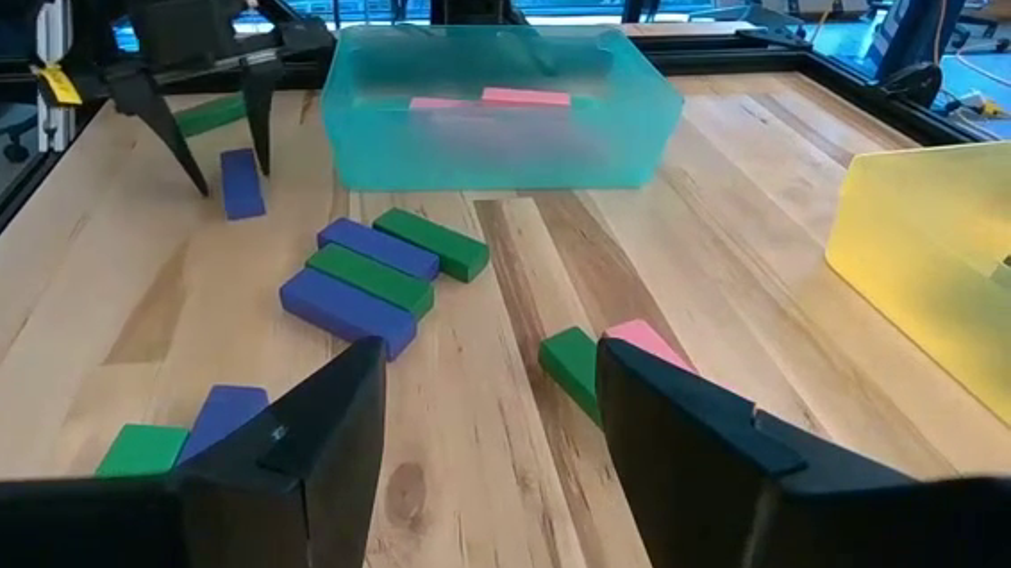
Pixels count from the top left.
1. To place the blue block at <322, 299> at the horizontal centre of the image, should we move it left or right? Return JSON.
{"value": "right"}
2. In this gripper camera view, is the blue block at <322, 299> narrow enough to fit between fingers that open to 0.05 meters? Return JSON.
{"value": true}
